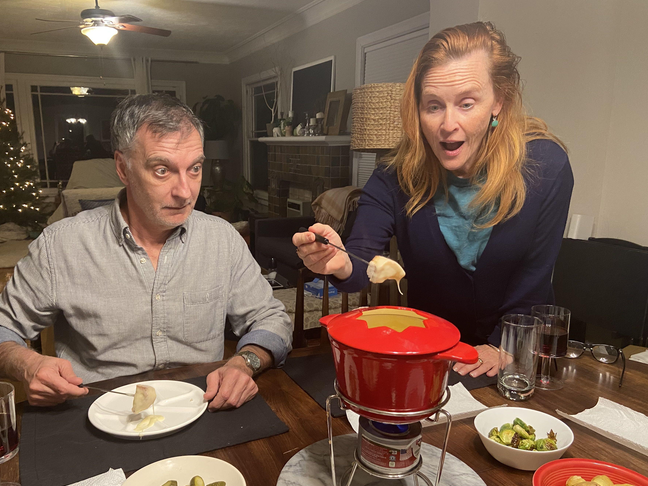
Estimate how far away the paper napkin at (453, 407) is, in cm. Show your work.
Opposite edges: (351, 427), (473, 398)
True size ~ 22.3 cm
Apparent size = sqrt((473 - 351)**2 + (427 - 398)**2) = 125 px
Focal length ~ 450 px
Depth = focal length * true size / apparent size = 450 * 22.3 / 125 = 80.3 cm
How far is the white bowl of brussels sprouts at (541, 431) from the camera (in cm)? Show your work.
Opposite edges: (474, 420), (569, 447)
True size ~ 15.0 cm
Apparent size = sqrt((569 - 474)**2 + (447 - 420)**2) = 99 px
Depth = focal length * true size / apparent size = 450 * 15.0 / 99 = 68.2 cm
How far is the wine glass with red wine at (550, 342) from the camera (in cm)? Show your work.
Opposite edges: (550, 305), (550, 389)
True size ~ 18.1 cm
Apparent size = 389 - 305 = 84 px
Depth = focal length * true size / apparent size = 450 * 18.1 / 84 = 97.0 cm
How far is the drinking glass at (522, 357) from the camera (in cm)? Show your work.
Opposite edges: (522, 314), (513, 399)
True size ~ 17.0 cm
Apparent size = sqrt((522 - 513)**2 + (399 - 314)**2) = 85 px
Depth = focal length * true size / apparent size = 450 * 17.0 / 85 = 90.0 cm
